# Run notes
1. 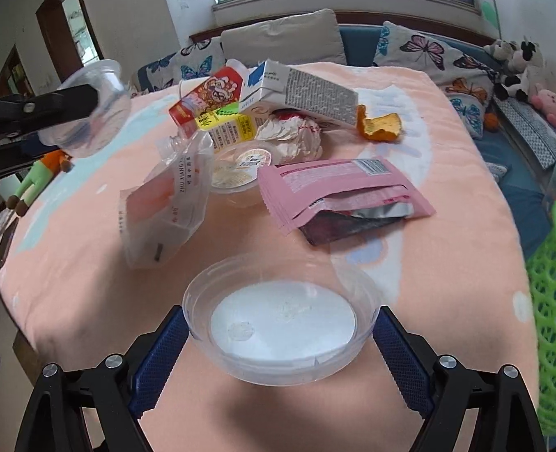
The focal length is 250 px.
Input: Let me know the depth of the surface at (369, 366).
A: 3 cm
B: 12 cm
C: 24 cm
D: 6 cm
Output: B
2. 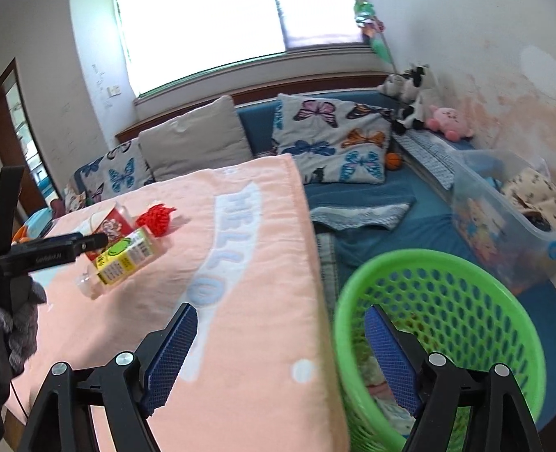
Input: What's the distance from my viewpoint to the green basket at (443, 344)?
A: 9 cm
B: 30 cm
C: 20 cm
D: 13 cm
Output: B
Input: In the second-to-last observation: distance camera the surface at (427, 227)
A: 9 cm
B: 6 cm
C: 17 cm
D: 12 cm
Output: C
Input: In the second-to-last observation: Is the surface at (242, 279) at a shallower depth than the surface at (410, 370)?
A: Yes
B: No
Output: B
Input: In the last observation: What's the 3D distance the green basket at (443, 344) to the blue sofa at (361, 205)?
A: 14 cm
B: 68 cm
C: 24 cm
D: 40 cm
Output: B
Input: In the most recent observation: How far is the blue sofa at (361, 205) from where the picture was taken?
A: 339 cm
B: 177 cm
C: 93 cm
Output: C
